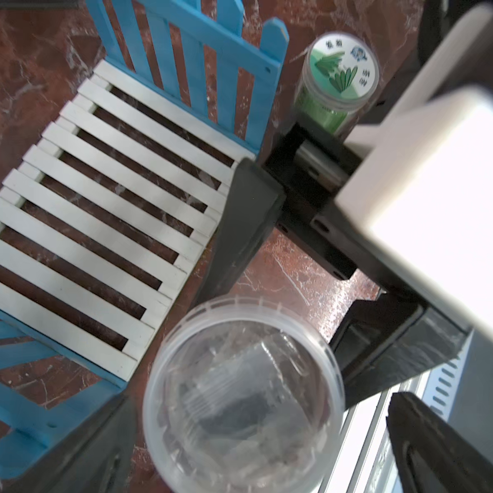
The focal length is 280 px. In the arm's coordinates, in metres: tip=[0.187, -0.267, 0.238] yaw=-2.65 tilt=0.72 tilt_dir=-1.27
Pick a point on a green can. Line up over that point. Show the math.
Green can: at (339, 79)
Going straight down, the gripper lands at: (261, 407)
Error right in the image ≈ 0.108 m
Error up in the image ≈ 0.262 m
Image right, in the arm's axes = (cos(yaw), sin(yaw)) = (cos(-2.65), sin(-2.65)) = (-0.882, -0.472)
Image up, in the arm's axes = (-sin(yaw), cos(yaw)) = (0.472, -0.882)
Move = error right × image right + error up × image up = 0.108 × (-0.882, -0.472) + 0.262 × (0.472, -0.882) = (0.028, -0.282) m
Target = tip + move = (0.187, -0.267) + (0.028, -0.282) = (0.215, -0.549) m
Distance to move = √(0.028² + (-0.282)²) = 0.283 m
Lined up before the move (within 0.02 m)? 0.283 ≥ 0.02, so no
